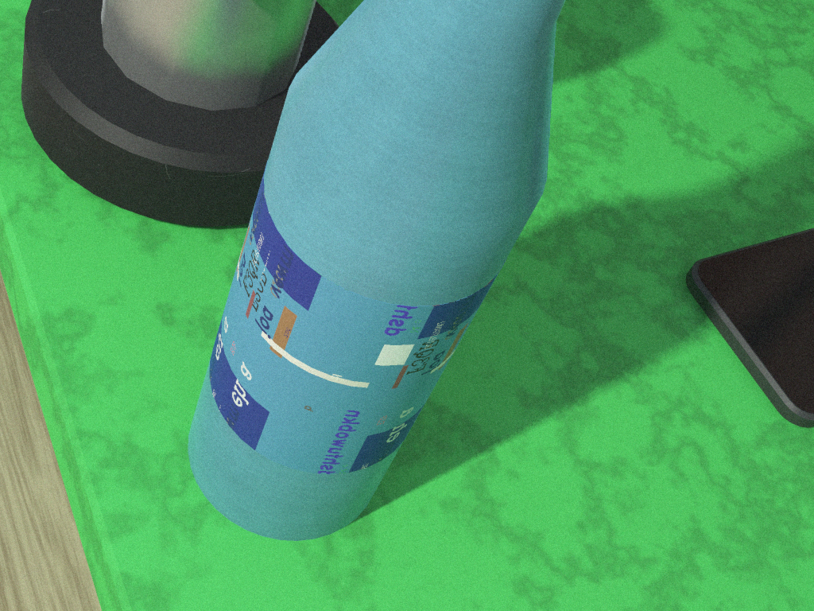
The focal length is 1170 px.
I want the one farther from the camera, pixel (48, 91) or pixel (332, 45). Pixel (48, 91)
Pixel (62, 135) is how far from the camera? 0.383 m
how far pixel (344, 287) from pixel (701, 165) 0.297 m
How far is pixel (136, 541) from me, looking through this camera? 0.326 m
Distance of pixel (701, 165) from the lens? 0.507 m
the depth at pixel (344, 287)? 0.252 m
So how far is pixel (62, 135) from pixel (160, 387)? 0.093 m
